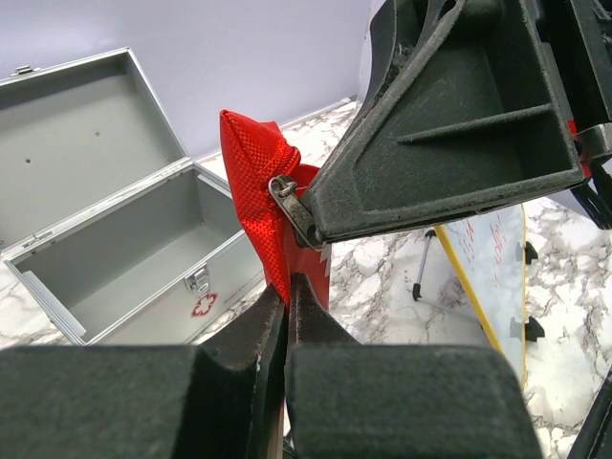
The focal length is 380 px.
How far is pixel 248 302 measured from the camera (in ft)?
1.690

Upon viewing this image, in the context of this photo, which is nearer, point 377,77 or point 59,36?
point 377,77

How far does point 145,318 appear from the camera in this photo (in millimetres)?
374

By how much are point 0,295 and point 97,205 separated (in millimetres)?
198

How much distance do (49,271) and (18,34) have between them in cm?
28.8

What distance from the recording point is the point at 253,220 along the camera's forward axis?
4.87 inches

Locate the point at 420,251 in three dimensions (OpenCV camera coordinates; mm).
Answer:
(179, 29, 604)

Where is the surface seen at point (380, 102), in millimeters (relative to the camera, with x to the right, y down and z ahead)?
(21, -39, 110)

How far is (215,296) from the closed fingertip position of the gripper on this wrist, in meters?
0.338

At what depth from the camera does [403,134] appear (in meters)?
0.109

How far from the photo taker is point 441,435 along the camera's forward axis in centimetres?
2.9

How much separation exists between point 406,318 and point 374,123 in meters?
0.447

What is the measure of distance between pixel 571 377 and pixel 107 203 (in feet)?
2.036

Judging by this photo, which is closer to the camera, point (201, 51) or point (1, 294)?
point (1, 294)

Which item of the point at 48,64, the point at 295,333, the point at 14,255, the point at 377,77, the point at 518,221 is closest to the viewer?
the point at 295,333

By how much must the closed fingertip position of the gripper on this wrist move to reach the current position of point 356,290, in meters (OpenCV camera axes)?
(0.074, 0.062, 0.391)

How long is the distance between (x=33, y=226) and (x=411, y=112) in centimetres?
48.5

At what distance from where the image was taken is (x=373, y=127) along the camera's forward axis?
105 millimetres

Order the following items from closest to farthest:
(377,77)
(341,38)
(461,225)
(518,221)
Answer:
(377,77) → (461,225) → (518,221) → (341,38)

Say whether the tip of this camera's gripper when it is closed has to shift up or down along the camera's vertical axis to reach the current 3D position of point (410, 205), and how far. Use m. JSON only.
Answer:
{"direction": "up", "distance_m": 0.027}

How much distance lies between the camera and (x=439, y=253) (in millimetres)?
602

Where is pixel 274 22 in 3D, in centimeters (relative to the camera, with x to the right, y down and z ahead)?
(-6.5, -39.8, 69.9)

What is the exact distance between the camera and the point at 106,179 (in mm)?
493

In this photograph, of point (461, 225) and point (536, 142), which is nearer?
point (536, 142)

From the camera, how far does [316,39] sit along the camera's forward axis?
79.7 cm

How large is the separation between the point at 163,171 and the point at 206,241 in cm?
12.9

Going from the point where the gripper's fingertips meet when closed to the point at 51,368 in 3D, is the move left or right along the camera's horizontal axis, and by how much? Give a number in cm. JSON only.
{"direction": "left", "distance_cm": 1.6}
